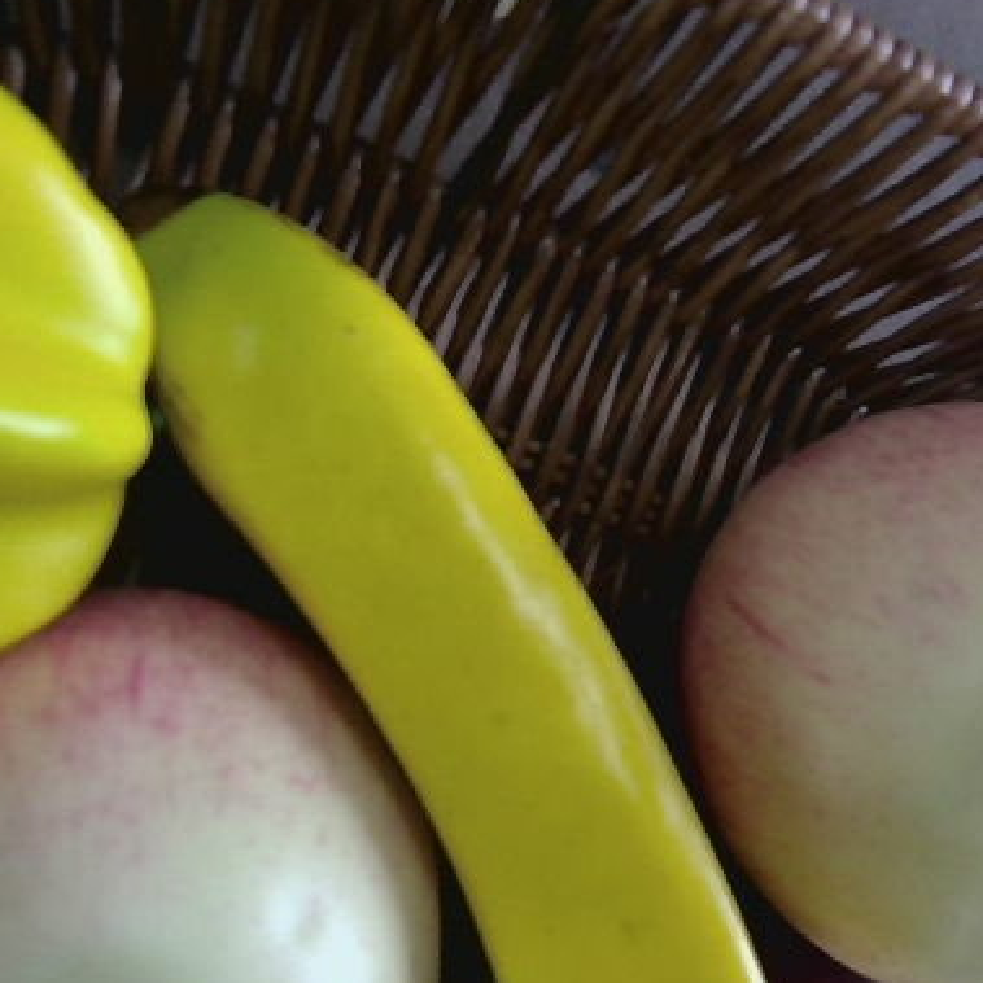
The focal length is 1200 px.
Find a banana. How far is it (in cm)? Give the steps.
Pixel: (317, 416)
Endpoints: (384, 731), (597, 617)
Apparent size = √((597 − 384)² + (731 − 617)²) = 242 px
Actual size ≈ 2.3 cm
Depth = focal length × actual size / apparent size = 1200 × 2.3 / 242 = 11.4 cm
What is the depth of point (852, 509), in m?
0.147
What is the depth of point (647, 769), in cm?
11.6
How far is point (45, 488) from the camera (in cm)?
10.8
